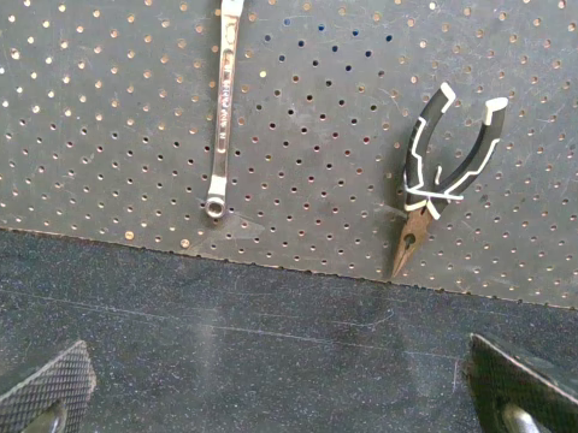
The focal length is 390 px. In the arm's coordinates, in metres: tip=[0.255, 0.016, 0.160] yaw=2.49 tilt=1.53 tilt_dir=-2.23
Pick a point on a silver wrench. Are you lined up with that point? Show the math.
Silver wrench: pixel (223, 116)
Spot straight below the gripper: below the picture
Gap right in the picture: about -0.052 m
Gap up in the picture: about 0.241 m
Picture right, in the arm's axes = (cos(yaw), sin(yaw)) = (cos(2.49), sin(2.49)) = (-0.795, 0.606)
Picture up, in the arm's axes = (-sin(yaw), cos(yaw)) = (-0.606, -0.795)
Move = gap right * picture right + gap up * picture up = -0.052 * (-0.795, 0.606) + 0.241 * (-0.606, -0.795) = (-0.105, -0.223) m
Goal = tip + move = (0.255, 0.016) + (-0.105, -0.223) = (0.150, -0.207) m
Length of the move = sqrt((-0.105)^2 + (-0.223)^2) = 0.246 m
Lined up (within 0.02 m)? 0.246 >= 0.02, so no
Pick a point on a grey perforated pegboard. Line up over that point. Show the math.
Grey perforated pegboard: pixel (54, 94)
Spot straight below the gripper: below the picture
Gap right in the picture: about -0.193 m
Gap up in the picture: about 0.248 m
Picture right, in the arm's axes = (cos(yaw), sin(yaw)) = (cos(2.49), sin(2.49)) = (-0.795, 0.606)
Picture up, in the arm's axes = (-sin(yaw), cos(yaw)) = (-0.606, -0.795)
Move = gap right * picture right + gap up * picture up = -0.193 * (-0.795, 0.606) + 0.248 * (-0.606, -0.795) = (0.003, -0.314) m
Goal = tip + move = (0.255, 0.016) + (0.003, -0.314) = (0.258, -0.298) m
Length of the move = sqrt(0.003^2 + (-0.314)^2) = 0.314 m
Lined up before moving (within 0.02 m)? 0.314 >= 0.02, so no
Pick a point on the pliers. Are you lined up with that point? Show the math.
Pliers: pixel (437, 194)
Spot straight below the gripper: below the picture
Gap right in the picture: about 0.123 m
Gap up in the picture: about 0.212 m
Picture right, in the arm's axes = (cos(yaw), sin(yaw)) = (cos(2.49), sin(2.49)) = (-0.795, 0.606)
Picture up, in the arm's axes = (-sin(yaw), cos(yaw)) = (-0.606, -0.795)
Move = gap right * picture right + gap up * picture up = 0.123 * (-0.795, 0.606) + 0.212 * (-0.606, -0.795) = (-0.226, -0.094) m
Goal = tip + move = (0.255, 0.016) + (-0.226, -0.094) = (0.029, -0.078) m
Length of the move = sqrt((-0.226)^2 + (-0.094)^2) = 0.245 m
Lined up (within 0.02 m)? 0.245 >= 0.02, so no
